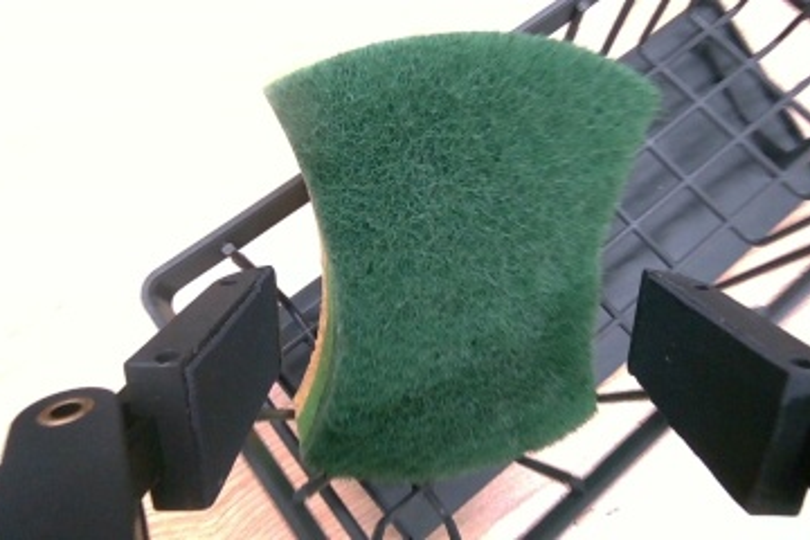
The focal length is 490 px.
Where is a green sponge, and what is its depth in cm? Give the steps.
Pixel: (462, 246)
Edge pixels: (455, 32), (497, 462)
Span in the image = sqrt((497 - 455)**2 + (462 - 32)**2) = 432 px
True span ~ 9.4 cm
Depth = focal length * true span / span in the image = 490 * 9.4 / 432 = 10.7 cm
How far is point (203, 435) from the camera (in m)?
0.066
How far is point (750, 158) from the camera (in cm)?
20.1
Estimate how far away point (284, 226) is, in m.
0.215
